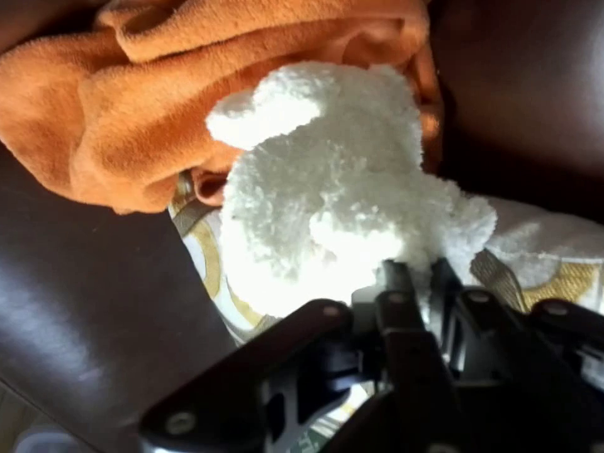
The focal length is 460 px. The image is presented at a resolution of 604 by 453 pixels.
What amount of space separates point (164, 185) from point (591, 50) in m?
0.30

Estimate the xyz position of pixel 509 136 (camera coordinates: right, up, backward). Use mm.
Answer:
(152, 66, -332)

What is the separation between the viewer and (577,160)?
31.1cm

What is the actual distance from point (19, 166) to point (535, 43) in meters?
0.45

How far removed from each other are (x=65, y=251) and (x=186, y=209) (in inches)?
6.96

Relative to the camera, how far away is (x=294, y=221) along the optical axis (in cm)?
18.9

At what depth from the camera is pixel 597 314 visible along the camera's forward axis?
0.12 m

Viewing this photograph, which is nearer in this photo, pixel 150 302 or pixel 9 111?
pixel 9 111

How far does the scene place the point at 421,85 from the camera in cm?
31.5

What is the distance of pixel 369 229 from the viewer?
0.545 feet

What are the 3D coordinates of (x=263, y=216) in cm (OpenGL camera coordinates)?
(-1.5, 0.4, -18.9)

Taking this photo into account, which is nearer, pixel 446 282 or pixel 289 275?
pixel 446 282

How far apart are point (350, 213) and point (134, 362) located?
0.52m

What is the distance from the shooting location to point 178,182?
39.3 centimetres

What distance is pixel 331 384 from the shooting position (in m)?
0.12

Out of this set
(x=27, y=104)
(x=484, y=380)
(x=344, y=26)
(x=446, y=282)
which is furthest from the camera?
(x=27, y=104)

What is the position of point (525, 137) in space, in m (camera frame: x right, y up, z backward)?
(0.161, 0.064, -0.326)

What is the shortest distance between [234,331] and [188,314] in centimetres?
11.7

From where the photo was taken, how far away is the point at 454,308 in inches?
5.07

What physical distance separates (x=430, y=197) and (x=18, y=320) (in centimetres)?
51.8

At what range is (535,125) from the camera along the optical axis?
317 mm

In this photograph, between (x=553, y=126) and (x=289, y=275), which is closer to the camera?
(x=289, y=275)

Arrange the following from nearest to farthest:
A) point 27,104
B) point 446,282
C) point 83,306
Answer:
point 446,282 → point 27,104 → point 83,306
